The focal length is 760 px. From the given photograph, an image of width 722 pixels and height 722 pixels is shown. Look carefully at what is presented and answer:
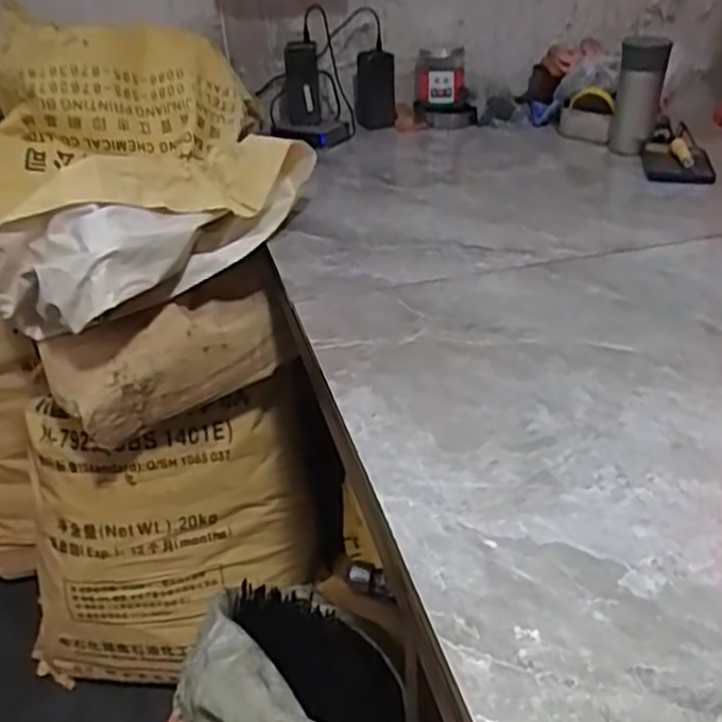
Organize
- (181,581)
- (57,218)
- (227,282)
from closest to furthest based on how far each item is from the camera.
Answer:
(57,218) → (227,282) → (181,581)

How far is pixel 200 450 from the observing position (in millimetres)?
1206

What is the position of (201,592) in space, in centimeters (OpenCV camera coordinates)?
(-26.8, 38.8, 126.8)

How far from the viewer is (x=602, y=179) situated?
4.241ft

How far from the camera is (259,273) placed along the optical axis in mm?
1077

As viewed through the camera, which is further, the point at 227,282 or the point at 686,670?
the point at 227,282

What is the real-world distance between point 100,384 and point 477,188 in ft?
2.227

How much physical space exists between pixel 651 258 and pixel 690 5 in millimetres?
976

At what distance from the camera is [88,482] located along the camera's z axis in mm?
1205

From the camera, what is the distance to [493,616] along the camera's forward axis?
1.581 feet

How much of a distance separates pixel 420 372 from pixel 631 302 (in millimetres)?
277

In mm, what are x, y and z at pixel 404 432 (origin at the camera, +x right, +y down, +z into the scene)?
(37, 61, 647)

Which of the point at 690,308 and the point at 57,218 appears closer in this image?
the point at 690,308

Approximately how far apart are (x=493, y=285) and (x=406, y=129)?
0.674m

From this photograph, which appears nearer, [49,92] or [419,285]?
[419,285]

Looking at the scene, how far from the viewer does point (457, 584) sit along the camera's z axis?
1.651 feet

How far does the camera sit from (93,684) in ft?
4.574

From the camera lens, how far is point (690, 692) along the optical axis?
0.430m

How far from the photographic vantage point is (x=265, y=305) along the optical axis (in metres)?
1.108

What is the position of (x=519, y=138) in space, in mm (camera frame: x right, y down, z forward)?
(299, -419, 1430)

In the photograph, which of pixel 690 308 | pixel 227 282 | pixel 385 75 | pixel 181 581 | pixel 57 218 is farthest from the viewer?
pixel 385 75

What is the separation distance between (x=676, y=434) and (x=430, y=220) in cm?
52.7

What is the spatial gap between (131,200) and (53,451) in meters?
0.481
